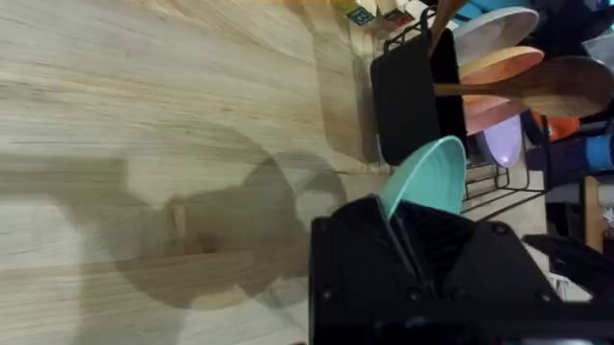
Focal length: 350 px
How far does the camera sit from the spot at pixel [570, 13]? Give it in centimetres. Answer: 138.2 cm
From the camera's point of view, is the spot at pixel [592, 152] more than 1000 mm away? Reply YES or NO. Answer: NO
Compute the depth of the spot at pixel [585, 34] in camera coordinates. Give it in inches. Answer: 54.3 in
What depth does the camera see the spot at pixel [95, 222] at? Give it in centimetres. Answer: 28.5 cm
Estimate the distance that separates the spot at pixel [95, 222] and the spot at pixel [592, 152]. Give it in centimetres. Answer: 93.1 cm
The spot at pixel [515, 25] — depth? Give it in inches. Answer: 20.1 in
